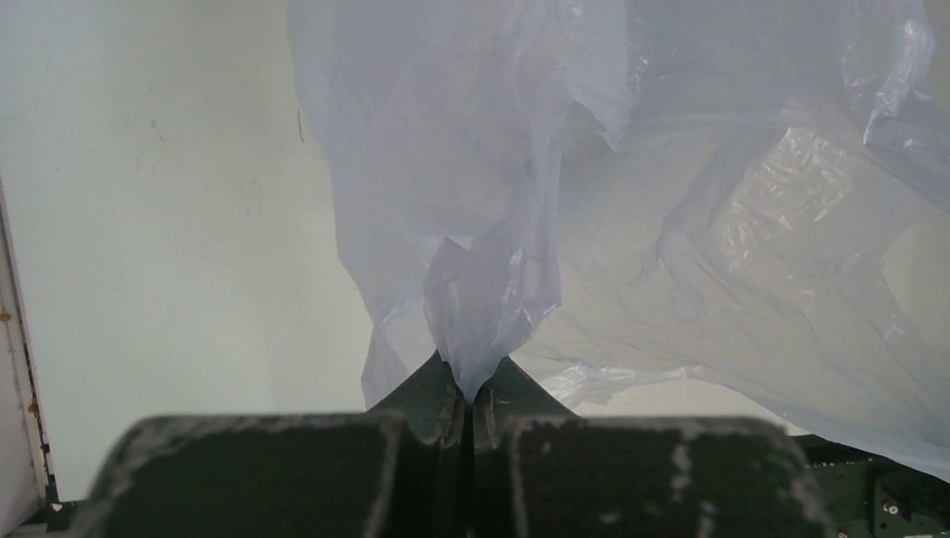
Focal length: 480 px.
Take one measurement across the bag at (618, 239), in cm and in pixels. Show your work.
Actual span ~ 52.2 cm
Opposite edges: (337, 239), (912, 239)
Apparent span = 912 - 337 = 575 px
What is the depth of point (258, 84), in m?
0.396
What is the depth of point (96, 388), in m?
0.418
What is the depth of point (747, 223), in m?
0.390
